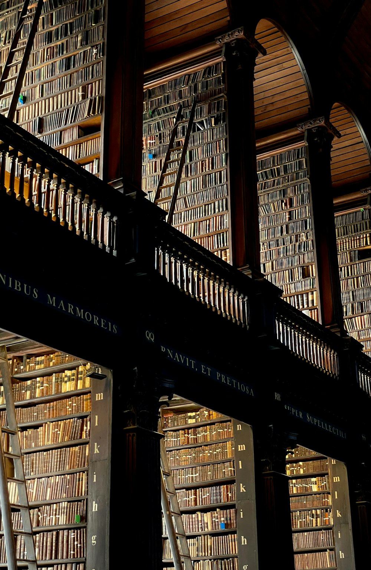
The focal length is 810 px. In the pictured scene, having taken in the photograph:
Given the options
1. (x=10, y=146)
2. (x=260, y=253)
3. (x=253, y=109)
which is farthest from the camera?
(x=260, y=253)

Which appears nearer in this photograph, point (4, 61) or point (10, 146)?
point (10, 146)

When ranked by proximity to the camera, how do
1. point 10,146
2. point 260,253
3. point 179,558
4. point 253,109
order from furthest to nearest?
point 260,253
point 253,109
point 179,558
point 10,146

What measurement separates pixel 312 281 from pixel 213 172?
198 cm

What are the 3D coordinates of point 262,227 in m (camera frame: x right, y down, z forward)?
(0.88, -0.66, 9.30)

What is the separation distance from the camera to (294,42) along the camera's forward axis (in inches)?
350

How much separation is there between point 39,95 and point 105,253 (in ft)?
6.48

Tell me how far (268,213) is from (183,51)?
2.19 m

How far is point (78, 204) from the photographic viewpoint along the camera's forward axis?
591cm

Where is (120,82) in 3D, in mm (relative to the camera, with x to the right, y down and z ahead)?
(-482, -1490, 5961)

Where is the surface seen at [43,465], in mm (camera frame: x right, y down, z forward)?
(-985, 1252, 5629)

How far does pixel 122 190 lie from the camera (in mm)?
5586

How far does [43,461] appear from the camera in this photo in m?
5.64

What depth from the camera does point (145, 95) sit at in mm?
8531

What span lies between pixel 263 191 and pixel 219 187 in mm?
1862

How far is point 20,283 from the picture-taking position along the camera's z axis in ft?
15.0

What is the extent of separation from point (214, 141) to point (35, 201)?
2.38m

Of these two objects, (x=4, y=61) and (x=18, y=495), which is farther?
(x=4, y=61)

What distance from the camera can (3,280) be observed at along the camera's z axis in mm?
4449

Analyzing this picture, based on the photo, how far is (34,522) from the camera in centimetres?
550

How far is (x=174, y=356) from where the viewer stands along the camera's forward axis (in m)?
5.76

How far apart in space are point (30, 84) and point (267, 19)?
298 cm

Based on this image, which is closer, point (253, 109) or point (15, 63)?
point (15, 63)
